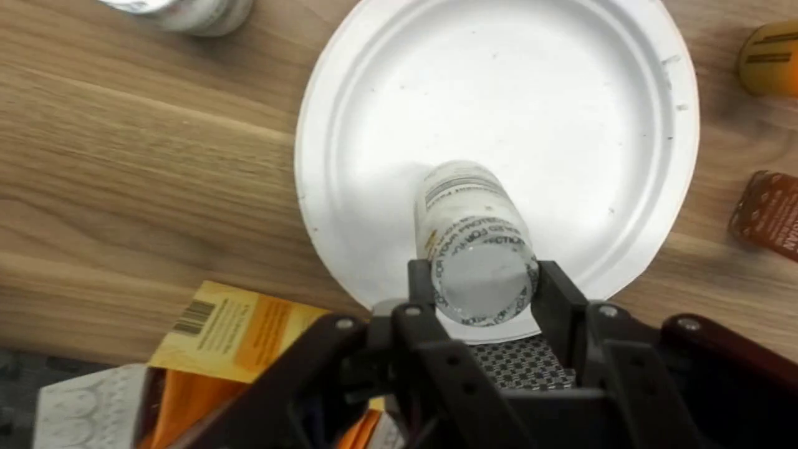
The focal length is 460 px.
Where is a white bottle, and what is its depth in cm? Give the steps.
Position in the image: (472, 234)
Opposite edges: (429, 260), (524, 222)
Size in the image = √((524 - 429)² + (260 - 222)²) = 102 px
Physical size ≈ 3.7 cm
Distance = focal length × physical size / size in the image = 460 × 3.7 / 102 = 16.7 cm
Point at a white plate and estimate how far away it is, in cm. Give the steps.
Position in the image: (538, 88)
Opposite edges: (295, 153), (696, 153)
Size in the image = 696 - 295 = 401 px
Physical size ≈ 21.6 cm
Distance = focal length × physical size / size in the image = 460 × 21.6 / 401 = 24.8 cm
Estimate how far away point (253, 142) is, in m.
0.250
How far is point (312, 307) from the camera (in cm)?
28.2
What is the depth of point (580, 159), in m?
0.267
